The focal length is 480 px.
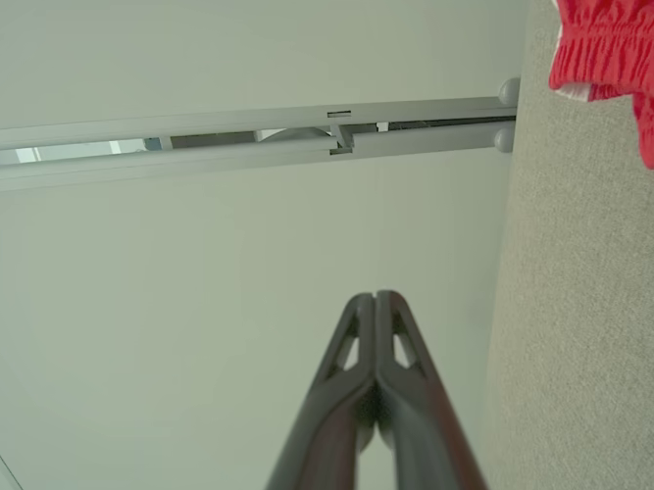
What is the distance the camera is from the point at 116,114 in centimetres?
72.4

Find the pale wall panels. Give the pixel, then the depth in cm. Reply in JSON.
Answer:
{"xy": [125, 13], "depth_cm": 66.2}

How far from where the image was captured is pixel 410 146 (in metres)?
0.76

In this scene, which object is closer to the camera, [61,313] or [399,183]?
[399,183]

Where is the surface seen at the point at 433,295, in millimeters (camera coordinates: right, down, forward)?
(199, 94, 885)

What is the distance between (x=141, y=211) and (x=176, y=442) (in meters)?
0.54

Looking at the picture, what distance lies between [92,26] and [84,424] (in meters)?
0.76

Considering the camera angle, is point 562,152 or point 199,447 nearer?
point 562,152

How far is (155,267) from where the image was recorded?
83.9 centimetres

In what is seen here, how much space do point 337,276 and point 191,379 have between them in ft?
1.20

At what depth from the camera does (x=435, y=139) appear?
0.75 metres

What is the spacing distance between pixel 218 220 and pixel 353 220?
0.727 ft

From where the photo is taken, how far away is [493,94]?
2.350 ft

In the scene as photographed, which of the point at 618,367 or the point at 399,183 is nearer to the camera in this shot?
the point at 618,367

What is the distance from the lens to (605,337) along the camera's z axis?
10.20 inches

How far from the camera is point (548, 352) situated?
33.1 cm

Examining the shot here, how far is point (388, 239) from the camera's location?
0.83m

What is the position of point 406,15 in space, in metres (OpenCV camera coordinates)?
(0.109, -0.312, 0.665)
